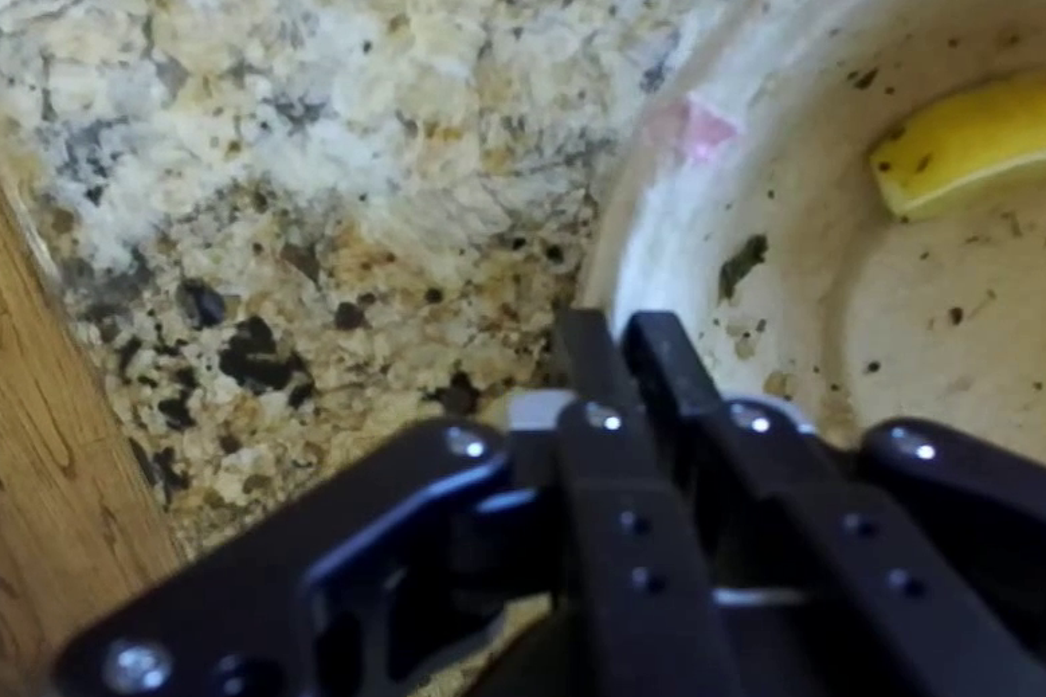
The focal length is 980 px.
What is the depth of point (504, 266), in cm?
23.3
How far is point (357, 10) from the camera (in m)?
0.22
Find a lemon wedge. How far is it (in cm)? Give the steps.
Position in the image: (1045, 121)
Endpoints: (1008, 77), (1040, 179)
Size in the image = sqrt((1040 - 1008)^2 + (179 - 77)^2) = 107 px
True size: about 2.2 cm
Depth = focal length * true size / size in the image = 980 * 2.2 / 107 = 20.1 cm
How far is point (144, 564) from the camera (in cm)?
131.2
